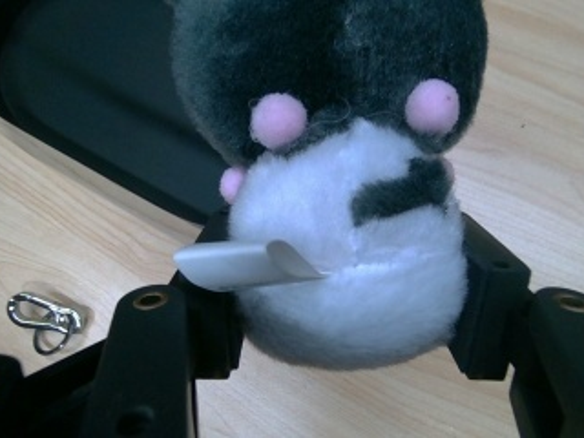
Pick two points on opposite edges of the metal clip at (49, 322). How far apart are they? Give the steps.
Actual size: about 4.1 cm
Opposite edges: (21, 294), (67, 340)
Apparent size = sqrt((67 - 21)^2 + (340 - 294)^2) = 65 px
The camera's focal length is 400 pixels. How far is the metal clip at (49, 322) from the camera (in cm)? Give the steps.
Distance = focal length * actual size / apparent size = 400 * 4.1 / 65 = 25.2 cm
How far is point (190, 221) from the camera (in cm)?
26.1
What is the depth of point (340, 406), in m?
0.229
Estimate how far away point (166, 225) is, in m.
0.265
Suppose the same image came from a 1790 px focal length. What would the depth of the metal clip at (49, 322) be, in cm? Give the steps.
Distance = focal length * actual size / apparent size = 1790 * 4.1 / 65 = 112.9 cm
